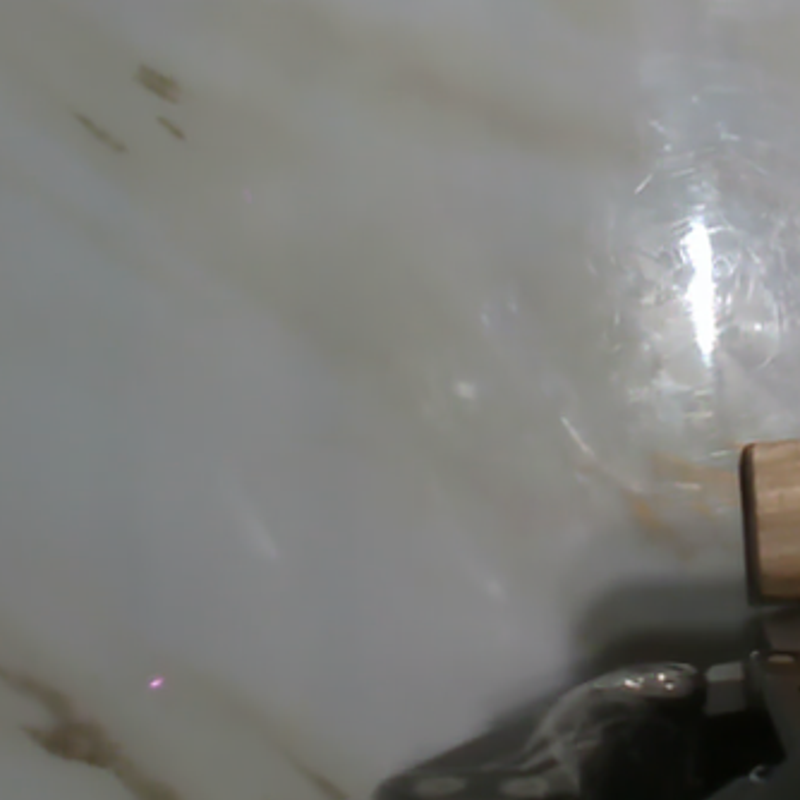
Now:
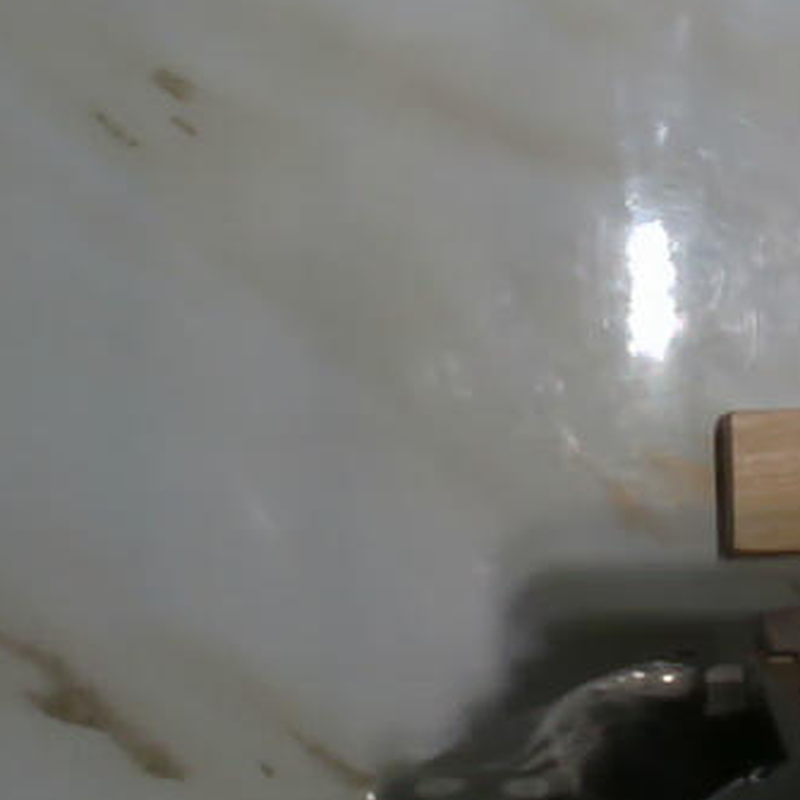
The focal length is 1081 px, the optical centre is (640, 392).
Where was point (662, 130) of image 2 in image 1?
[675, 111]
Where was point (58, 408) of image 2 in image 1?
[49, 429]
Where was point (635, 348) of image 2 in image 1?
[650, 346]
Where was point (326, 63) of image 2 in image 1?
[317, 55]
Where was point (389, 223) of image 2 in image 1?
[386, 223]
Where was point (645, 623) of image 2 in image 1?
[670, 644]
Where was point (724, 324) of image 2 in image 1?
[744, 317]
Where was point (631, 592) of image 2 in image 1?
[654, 611]
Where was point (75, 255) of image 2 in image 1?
[62, 267]
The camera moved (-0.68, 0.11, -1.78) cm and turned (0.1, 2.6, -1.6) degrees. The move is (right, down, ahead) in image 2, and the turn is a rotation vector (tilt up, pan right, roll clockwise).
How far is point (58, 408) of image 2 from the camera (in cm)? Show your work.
In image 1: (49, 429)
Lens distortion: small
Without the rotation = (49, 429) rotated by (-0.1, -2.6, 1.6) degrees = (-17, 414)
Disparity in x = -17 − 58 = -75 px
Pixels from centre = -17 − 640 = -657 px
Depth = (focal length × move right − pixels from centre × move ahead) ÷ disparity = (1081 × (-0.68) − (-657) × (-1.78)) ÷ (-75) = (-735.08 − 1169.46) ÷ (-75) = -1904.54 ÷ (-75) = 25.4 cm
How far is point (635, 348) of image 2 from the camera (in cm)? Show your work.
In image 1: (650, 346)
Lens distortion: small
Without the rotation = (650, 346) rotated by (-0.1, -2.6, 1.6) degrees = (602, 347)
Disparity in x = 602 − 635 = -33 px
Pixels from centre = 602 − 640 = -38 px
Depth = (focal length × move right − pixels from centre × move ahead) ÷ disparity = (1081 × (-0.68) − (-38) × (-1.78)) ÷ (-33) = (-735.08 − 67.64) ÷ (-33) = -802.72 ÷ (-33) = 24.3 cm
